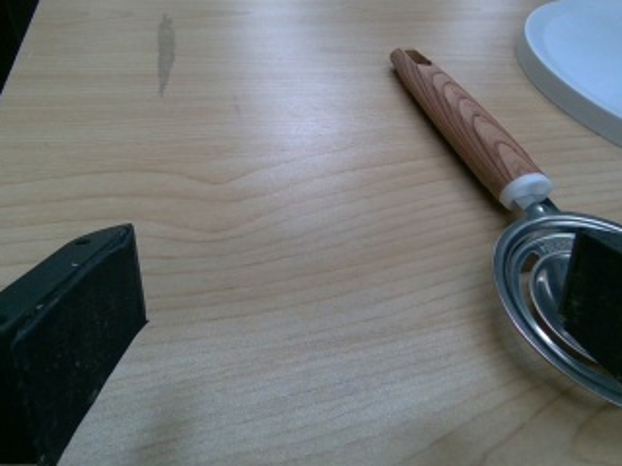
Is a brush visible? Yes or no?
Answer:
No.
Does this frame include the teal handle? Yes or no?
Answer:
No.
Give the depth of the point at (483, 418) relative to the camera. Answer in centimetres.
Answer:
About 11.5 centimetres.
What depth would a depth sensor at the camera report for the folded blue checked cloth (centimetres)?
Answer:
No folded blue checked cloth visible.
please estimate depth for the point at (560, 177)
Answer in centimetres.
Answer:
About 18.8 centimetres.
What's the z-distance of the wooden handle from the camera (centimetres)?
Answer:
About 17.7 centimetres.
